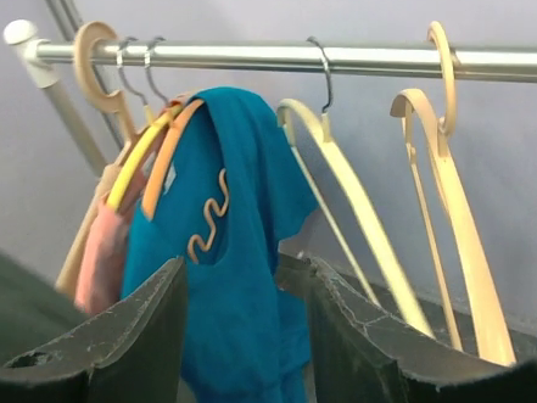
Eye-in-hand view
**Question:** Euclidean distance, fingertips → the t-shirt at (246, 348), in centimeters?
**Answer:** 43.8 centimetres

